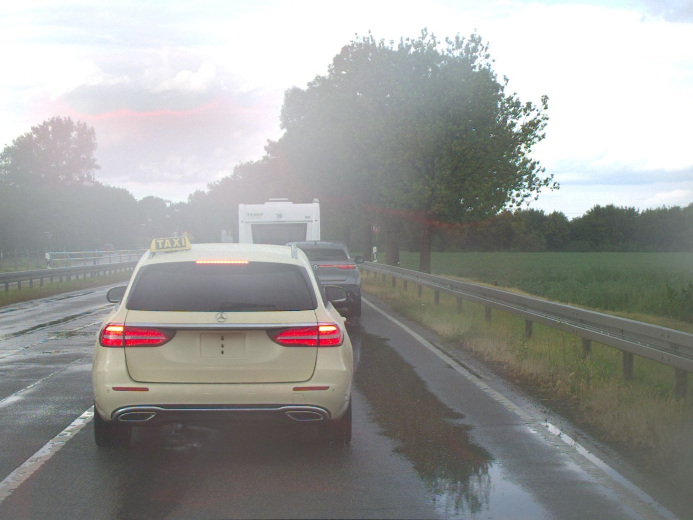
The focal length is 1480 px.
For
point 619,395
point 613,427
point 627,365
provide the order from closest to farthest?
point 613,427 → point 619,395 → point 627,365

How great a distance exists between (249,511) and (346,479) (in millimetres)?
1155

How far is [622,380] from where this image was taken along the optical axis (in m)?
14.4

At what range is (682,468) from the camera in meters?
9.44

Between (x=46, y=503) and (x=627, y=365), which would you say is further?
(x=627, y=365)

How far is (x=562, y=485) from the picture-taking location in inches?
361

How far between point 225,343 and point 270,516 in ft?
5.82

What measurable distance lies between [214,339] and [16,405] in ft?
16.0

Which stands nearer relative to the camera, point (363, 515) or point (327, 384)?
point (363, 515)

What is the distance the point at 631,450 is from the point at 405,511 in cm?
293

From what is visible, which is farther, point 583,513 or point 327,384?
point 327,384

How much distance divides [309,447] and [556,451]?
70.5 inches

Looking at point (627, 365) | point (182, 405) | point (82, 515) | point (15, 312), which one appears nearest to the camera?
point (82, 515)

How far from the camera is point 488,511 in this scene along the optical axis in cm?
833

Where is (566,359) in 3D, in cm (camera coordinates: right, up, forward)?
(243, -109, 1644)

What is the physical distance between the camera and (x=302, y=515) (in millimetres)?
8089

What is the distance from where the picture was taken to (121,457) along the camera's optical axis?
968 centimetres

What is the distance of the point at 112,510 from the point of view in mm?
8980

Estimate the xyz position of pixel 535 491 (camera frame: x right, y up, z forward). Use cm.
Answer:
(115, -140, 902)

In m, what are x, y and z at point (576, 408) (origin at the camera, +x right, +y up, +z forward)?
(2.02, -1.29, 13.06)

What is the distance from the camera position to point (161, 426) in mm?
9554

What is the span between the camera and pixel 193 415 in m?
9.55

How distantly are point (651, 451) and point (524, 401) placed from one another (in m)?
3.40
